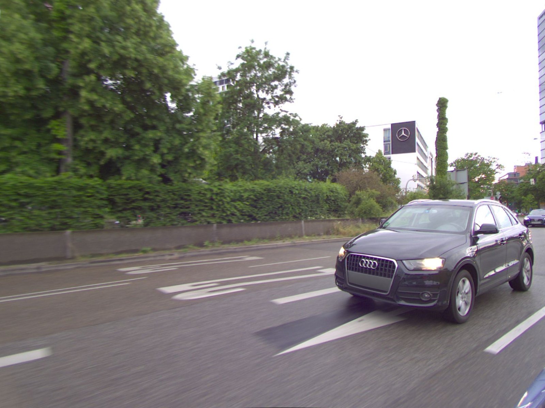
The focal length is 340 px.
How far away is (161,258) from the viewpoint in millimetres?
11204

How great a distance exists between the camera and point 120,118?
12238mm

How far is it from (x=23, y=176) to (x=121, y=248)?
379cm

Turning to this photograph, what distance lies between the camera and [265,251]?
1227 cm

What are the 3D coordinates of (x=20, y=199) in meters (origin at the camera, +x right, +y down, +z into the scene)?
(-7.36, -0.13, 10.17)

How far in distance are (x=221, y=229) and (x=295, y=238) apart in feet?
12.3

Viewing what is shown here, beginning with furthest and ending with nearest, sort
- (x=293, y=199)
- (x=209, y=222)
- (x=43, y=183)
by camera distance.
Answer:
(x=293, y=199)
(x=209, y=222)
(x=43, y=183)

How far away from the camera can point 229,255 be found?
11442mm

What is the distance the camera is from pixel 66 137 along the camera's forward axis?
11848 mm

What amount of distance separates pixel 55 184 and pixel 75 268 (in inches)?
112

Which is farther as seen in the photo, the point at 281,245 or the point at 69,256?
the point at 281,245

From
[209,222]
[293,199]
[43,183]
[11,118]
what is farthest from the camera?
[293,199]

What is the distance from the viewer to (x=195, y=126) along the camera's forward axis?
13631mm

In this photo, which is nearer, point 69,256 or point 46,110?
point 69,256

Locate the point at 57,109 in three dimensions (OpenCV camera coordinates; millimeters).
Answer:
(-7476, -3161, 12009)

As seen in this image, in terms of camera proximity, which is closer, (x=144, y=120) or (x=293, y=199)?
(x=144, y=120)

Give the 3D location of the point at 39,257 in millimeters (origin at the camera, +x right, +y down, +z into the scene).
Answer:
(-6570, 1465, 9813)

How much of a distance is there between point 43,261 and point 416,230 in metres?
9.85

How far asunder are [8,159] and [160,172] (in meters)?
5.22

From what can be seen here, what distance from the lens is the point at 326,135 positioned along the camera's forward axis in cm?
4125

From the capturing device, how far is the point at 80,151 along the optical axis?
1212 cm

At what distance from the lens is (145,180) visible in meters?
12.7

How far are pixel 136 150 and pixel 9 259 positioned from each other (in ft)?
16.8
